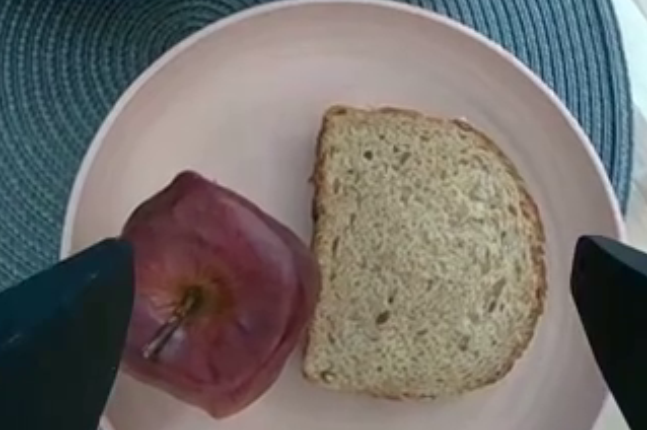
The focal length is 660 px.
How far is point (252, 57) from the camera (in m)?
0.254
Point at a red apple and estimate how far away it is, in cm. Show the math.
Pixel: (226, 272)
Edges: (159, 386), (253, 204)
Size in pixels = √((253 − 159)² + (386 − 204)²) = 205 px
Actual size ≈ 5.1 cm
Depth = focal length × actual size ÷ size in pixels = 660 × 5.1 ÷ 205 = 16.4 cm
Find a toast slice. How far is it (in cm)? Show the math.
Pixel: (428, 234)
Edges: (419, 397), (437, 118)
Size in pixels = √((437 − 419)² + (397 − 118)²) = 280 px
Actual size ≈ 9.9 cm
Depth = focal length × actual size ÷ size in pixels = 660 × 9.9 ÷ 280 = 23.3 cm
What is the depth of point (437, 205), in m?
0.237
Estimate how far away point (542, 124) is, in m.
0.250
